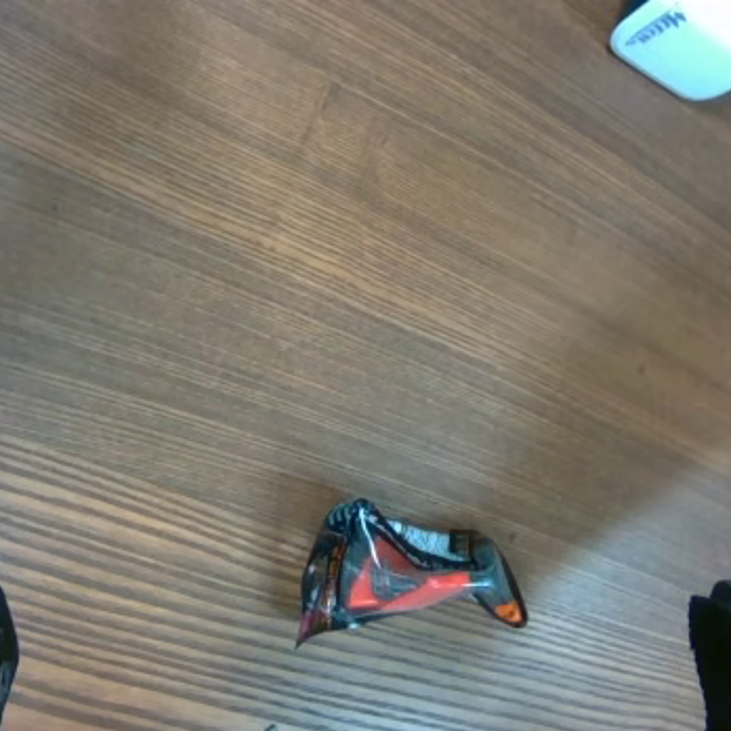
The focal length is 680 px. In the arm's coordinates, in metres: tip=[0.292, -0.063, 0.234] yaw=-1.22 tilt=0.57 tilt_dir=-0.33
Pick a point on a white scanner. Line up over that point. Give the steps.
White scanner: pixel (702, 43)
Going straight down, the gripper lands at: (164, 434)
Error right in the picture ≈ 0.291 m
Error up in the picture ≈ 0.222 m
Picture right, in the arm's axes = (cos(yaw), sin(yaw)) = (cos(-1.22), sin(-1.22)) = (0.344, -0.939)
Picture up, in the arm's axes = (-sin(yaw), cos(yaw)) = (0.939, 0.344)
Move = error right · picture right + error up · picture up = 0.291 · (0.344, -0.939) + 0.222 · (0.939, 0.344) = (0.309, -0.197) m
Target = tip + move = (0.292, -0.063) + (0.309, -0.197) = (0.601, -0.260) m
Distance to move = √(0.309² + (-0.197)²) = 0.366 m
Lined up to begin with (within 0.02 m)? 0.366 ≥ 0.02, so no
